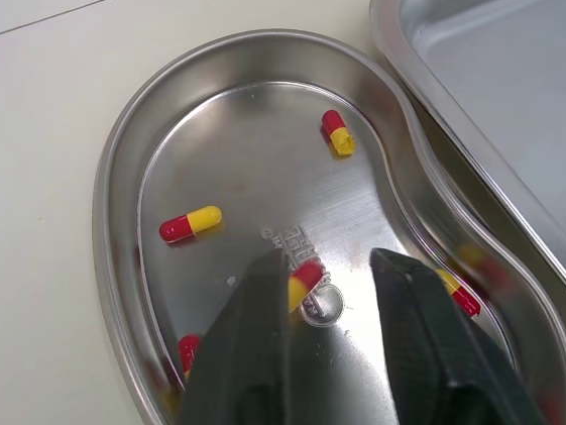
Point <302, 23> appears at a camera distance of 7.6 inches.
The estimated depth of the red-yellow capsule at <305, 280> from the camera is 5.2 inches.
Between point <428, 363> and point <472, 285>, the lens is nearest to point <428, 363>.
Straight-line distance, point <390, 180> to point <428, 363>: 3.9 inches.
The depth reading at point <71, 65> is 7.2 inches.
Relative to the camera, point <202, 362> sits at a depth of 2.5 inches.
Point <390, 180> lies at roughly 5.9 inches from the camera.
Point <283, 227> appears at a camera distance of 5.7 inches.
